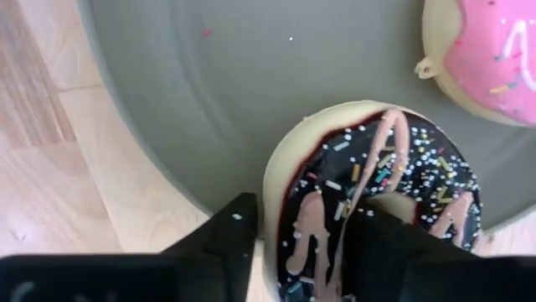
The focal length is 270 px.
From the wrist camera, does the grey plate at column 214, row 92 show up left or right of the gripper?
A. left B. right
A
